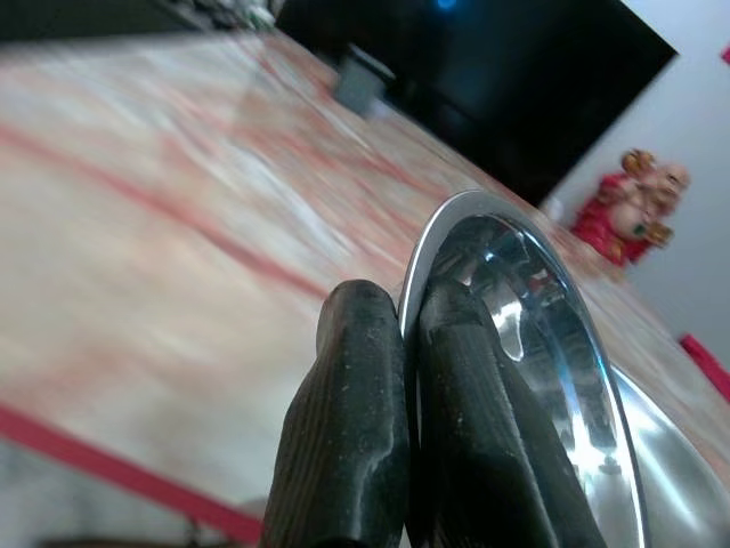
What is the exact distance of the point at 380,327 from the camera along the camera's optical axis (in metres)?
0.07

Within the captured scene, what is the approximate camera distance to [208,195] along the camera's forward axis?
0.30m

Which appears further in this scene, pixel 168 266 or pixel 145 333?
pixel 168 266

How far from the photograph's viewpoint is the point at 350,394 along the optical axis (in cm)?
6.0

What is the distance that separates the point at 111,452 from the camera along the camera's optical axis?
0.15m

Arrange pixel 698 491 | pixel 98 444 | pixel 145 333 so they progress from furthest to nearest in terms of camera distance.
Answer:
pixel 698 491, pixel 145 333, pixel 98 444

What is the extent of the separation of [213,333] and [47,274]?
0.07m

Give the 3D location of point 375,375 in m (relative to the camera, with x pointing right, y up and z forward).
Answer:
(0.001, -0.014, 0.063)

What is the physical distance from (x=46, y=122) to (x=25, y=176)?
59 mm

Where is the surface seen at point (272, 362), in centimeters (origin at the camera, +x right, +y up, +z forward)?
(-4.6, -4.2, 22.0)

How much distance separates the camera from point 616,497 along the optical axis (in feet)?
0.54

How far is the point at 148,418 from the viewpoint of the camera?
6.45 inches

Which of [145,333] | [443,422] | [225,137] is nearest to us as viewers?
[443,422]

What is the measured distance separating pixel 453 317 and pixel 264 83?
55.4 centimetres

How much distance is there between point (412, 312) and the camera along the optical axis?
87 millimetres

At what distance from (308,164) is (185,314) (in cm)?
25.3

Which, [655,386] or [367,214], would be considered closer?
[367,214]

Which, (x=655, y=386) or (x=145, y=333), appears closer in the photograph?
(x=145, y=333)

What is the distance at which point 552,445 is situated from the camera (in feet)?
0.20

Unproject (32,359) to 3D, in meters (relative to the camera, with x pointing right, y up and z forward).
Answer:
(-0.115, -0.029, 0.157)

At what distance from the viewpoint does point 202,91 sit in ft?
1.39

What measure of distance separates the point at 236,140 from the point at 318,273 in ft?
0.52

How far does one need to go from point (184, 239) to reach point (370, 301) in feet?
0.66
